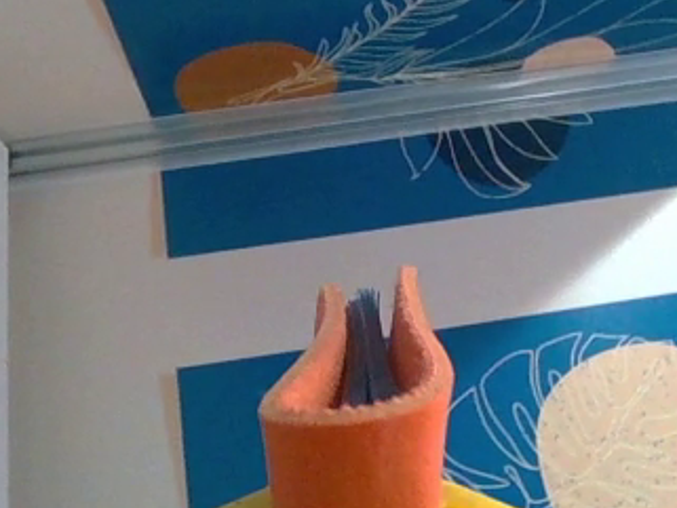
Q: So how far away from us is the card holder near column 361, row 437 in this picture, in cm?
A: 5.5 centimetres
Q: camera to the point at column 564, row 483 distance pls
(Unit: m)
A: 0.762 metres
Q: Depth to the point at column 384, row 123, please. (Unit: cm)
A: 87.0 centimetres
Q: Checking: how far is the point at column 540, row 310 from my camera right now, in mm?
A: 818 millimetres
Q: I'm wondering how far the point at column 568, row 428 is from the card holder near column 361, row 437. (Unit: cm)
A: 77.0 centimetres
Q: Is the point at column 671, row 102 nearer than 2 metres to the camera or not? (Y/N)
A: Y
